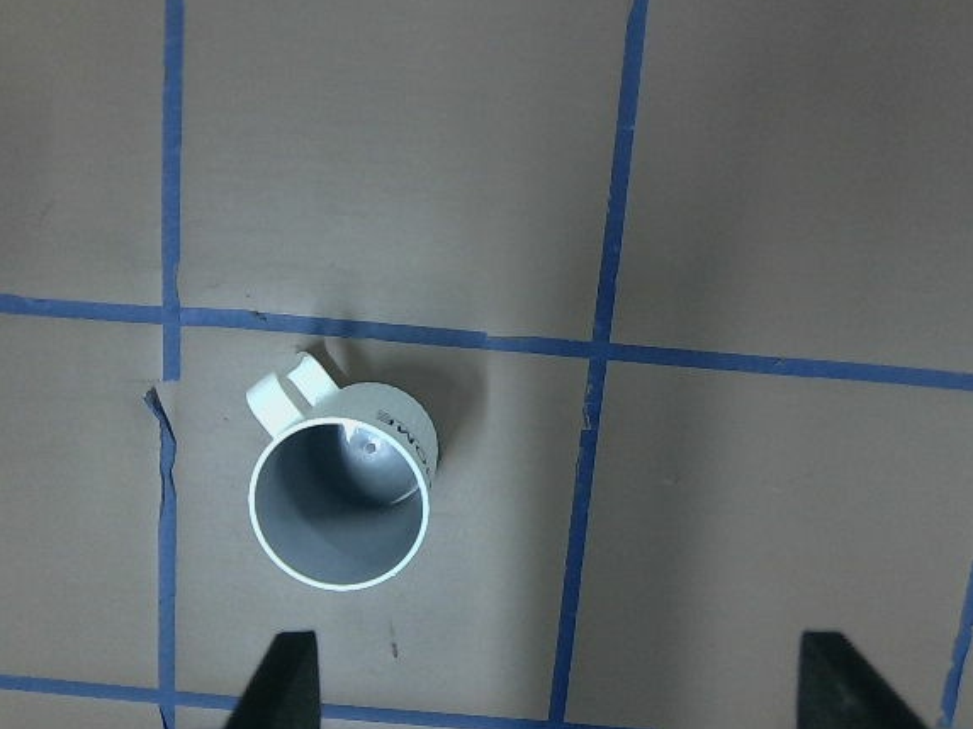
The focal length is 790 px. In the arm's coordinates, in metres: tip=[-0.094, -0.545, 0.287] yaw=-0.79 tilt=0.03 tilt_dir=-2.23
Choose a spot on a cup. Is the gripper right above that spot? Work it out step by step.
Cup: at (342, 476)
Going straight down, the gripper lands at: (515, 398)
Gap right in the picture ~ -0.101 m
Gap up in the picture ~ -0.042 m
Picture right, in the arm's axes = (cos(yaw), sin(yaw)) = (cos(-0.79), sin(-0.79)) = (0.704, -0.710)
Picture up, in the arm's axes = (-sin(yaw), cos(yaw)) = (0.710, 0.704)
Move = gap right * picture right + gap up * picture up = -0.101 * (0.704, -0.710) + (-0.042) * (0.710, 0.704) = (-0.101, 0.042) m
Goal = tip + move = (-0.094, -0.545) + (-0.101, 0.042) = (-0.195, -0.503) m
Length of the move = sqrt((-0.101)**2 + 0.042**2) = 0.109 m
Lined up (within 0.02 m)? 0.109 >= 0.02, so no
